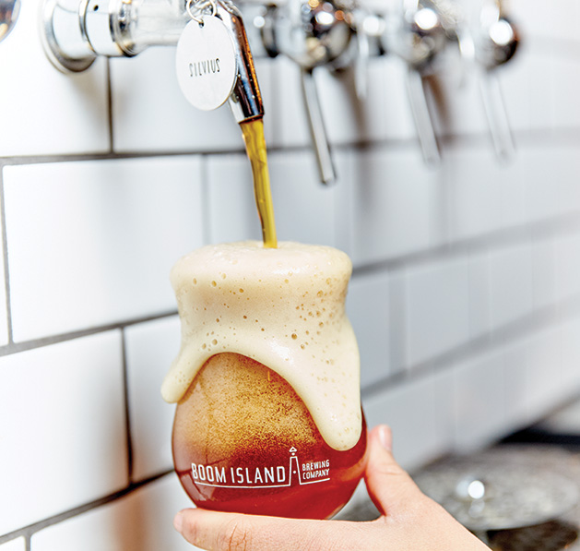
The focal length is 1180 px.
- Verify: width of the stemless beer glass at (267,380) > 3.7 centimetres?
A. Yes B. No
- A
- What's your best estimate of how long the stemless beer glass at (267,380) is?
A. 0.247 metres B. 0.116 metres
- B
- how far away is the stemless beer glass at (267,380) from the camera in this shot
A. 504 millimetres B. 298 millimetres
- A
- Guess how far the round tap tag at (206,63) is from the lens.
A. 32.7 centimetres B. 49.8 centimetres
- B
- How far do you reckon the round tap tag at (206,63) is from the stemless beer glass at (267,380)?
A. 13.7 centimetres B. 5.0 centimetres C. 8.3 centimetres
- A
